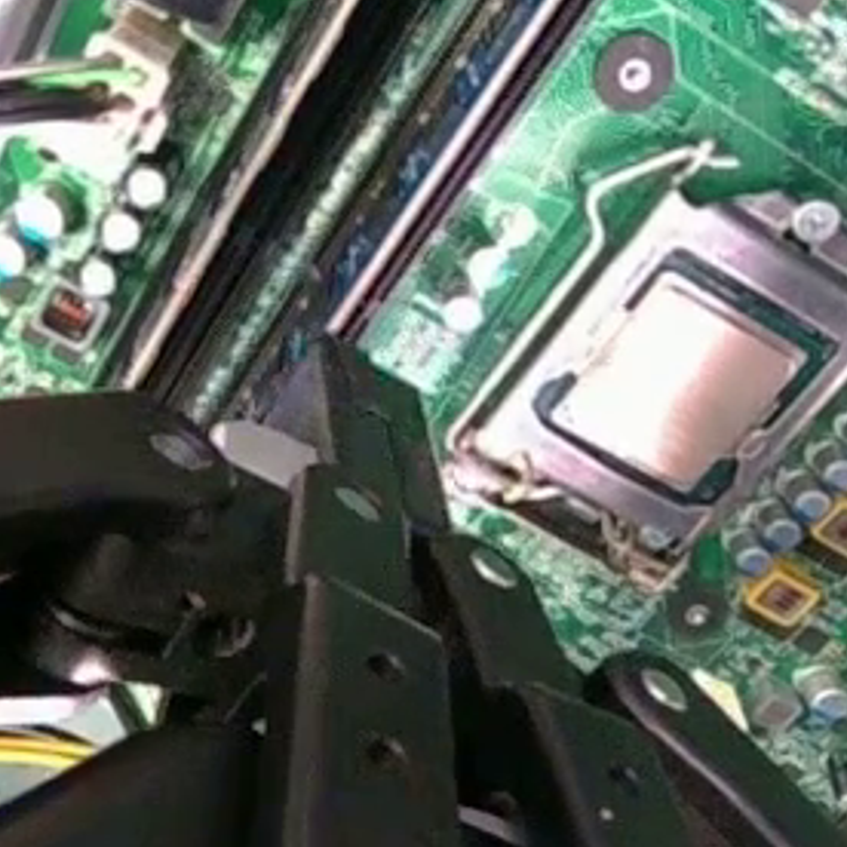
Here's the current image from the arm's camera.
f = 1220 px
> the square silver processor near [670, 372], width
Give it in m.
0.064 meters.
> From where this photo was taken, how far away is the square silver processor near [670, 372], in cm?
20.6 centimeters.
